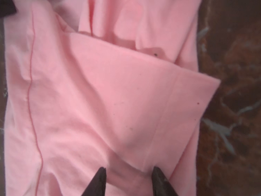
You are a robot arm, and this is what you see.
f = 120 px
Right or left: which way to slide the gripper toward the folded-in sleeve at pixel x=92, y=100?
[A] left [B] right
[A]
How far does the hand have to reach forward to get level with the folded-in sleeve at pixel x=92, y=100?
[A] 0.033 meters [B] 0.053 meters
[A]
